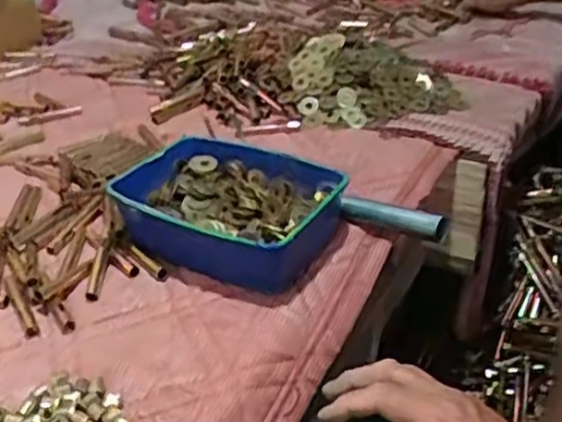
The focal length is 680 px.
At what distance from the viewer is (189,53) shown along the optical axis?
1065 mm

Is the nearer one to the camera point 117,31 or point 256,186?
point 256,186

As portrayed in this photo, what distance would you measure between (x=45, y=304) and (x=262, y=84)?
0.46m

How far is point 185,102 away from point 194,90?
2.6cm

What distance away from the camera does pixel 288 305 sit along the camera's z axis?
586 mm

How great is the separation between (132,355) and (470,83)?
749mm

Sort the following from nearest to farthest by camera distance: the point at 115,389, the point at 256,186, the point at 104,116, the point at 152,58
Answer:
1. the point at 115,389
2. the point at 256,186
3. the point at 104,116
4. the point at 152,58

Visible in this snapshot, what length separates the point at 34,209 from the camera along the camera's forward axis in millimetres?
728

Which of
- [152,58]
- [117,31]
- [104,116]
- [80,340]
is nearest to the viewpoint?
[80,340]

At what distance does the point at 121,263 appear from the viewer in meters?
0.64

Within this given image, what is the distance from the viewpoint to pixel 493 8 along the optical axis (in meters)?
1.38

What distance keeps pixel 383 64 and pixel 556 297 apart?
465mm

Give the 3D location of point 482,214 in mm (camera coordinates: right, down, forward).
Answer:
(254, 4, 858)

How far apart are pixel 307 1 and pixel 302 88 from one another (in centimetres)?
57.4

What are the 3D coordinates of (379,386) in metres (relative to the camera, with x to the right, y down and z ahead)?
(0.064, 0.114, 0.442)

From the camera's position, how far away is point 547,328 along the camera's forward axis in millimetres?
1041

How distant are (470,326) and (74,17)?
0.92 meters

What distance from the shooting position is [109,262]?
636 mm

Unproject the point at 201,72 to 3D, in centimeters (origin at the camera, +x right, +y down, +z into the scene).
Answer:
(-11.3, -19.8, 97.2)

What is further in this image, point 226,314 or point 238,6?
point 238,6

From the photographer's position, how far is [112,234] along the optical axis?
65.8 cm

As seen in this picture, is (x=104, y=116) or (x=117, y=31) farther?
(x=117, y=31)

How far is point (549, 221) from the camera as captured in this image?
1.12 meters
